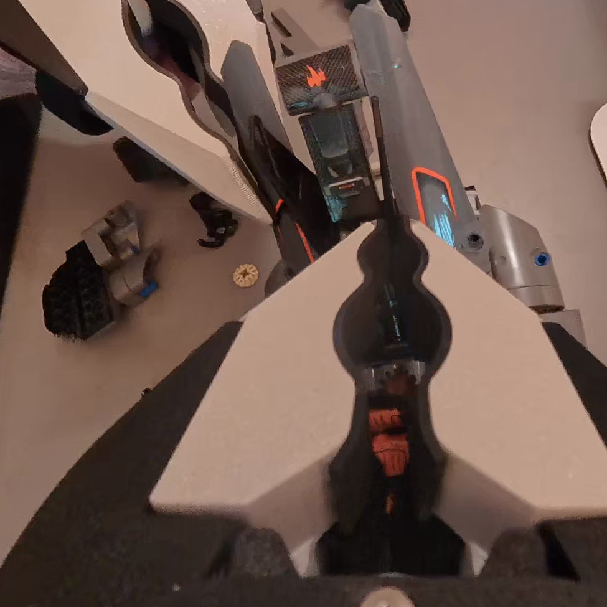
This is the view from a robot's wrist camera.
Input: Looking at this photo, what's the depth of the surface at (x=149, y=12)?
A: 9 centimeters B: 36 centimeters C: 5 centimeters D: 18 centimeters
Output: D
Input: What is the distance between the camera and the surface at (x=269, y=10)?
A: 35 centimeters B: 71 centimeters
Output: A
Input: Who's closer to the camera, the surface at (x=452, y=340) or the surface at (x=293, y=8)?
A: the surface at (x=293, y=8) B: the surface at (x=452, y=340)
Output: B
